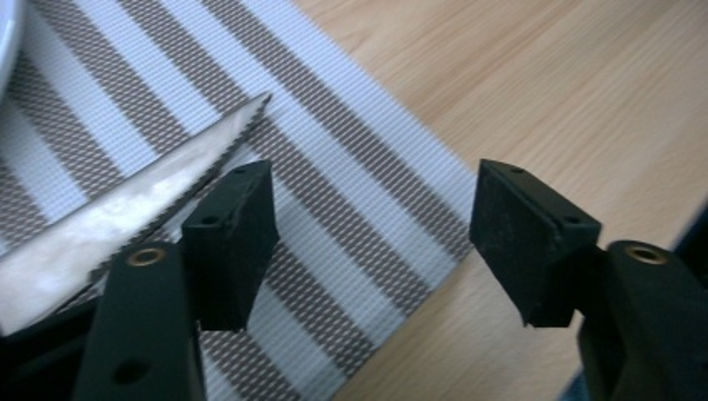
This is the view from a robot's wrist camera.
Question: From the surface at (30, 298), how far is the surface at (286, 219)?
Answer: 6.8 cm.

Question: What distance separates the surface at (30, 298) from the camera?
Answer: 9.2 cm.

Question: If you stretched a string from the surface at (189, 147) straight to the surface at (388, 154), how long would it be?
Answer: 6.3 cm.

Question: Depth reading at the surface at (91, 192)?
Answer: 10.6 cm.

Question: How far does the surface at (283, 112) lie from the point of view of this shot?
Answer: 12.2 cm.

Question: Say how far the surface at (283, 112) is from the surface at (354, 81).
Answer: 2.9 cm.

